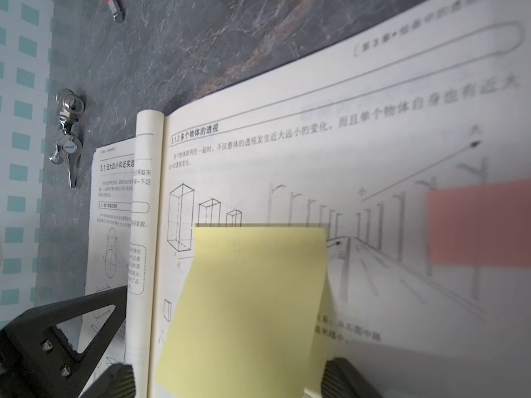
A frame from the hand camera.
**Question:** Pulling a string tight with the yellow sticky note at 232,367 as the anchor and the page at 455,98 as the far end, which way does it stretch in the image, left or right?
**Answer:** right

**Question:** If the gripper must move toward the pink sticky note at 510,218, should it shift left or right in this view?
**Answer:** right

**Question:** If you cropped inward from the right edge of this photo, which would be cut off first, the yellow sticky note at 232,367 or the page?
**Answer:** the page

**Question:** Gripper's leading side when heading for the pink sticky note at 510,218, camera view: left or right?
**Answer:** right

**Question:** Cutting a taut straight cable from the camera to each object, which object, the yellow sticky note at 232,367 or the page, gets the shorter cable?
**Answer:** the page

